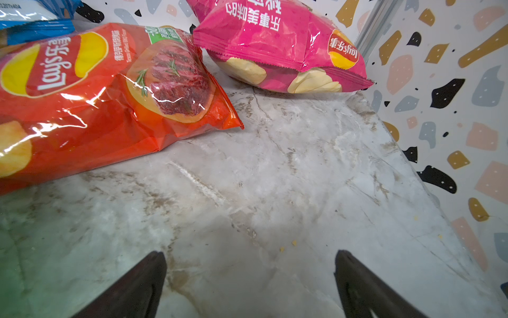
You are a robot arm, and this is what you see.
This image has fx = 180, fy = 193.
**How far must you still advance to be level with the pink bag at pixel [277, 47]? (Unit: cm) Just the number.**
14.3

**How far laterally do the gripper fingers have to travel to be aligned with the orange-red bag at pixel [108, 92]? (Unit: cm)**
left by 11.1

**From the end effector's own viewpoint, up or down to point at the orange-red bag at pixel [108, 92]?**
up

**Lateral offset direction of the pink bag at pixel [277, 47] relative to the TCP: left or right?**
right

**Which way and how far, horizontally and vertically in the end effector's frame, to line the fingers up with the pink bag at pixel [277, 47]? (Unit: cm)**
right by 2.6 / up by 10.1

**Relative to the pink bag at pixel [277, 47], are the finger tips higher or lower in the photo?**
lower

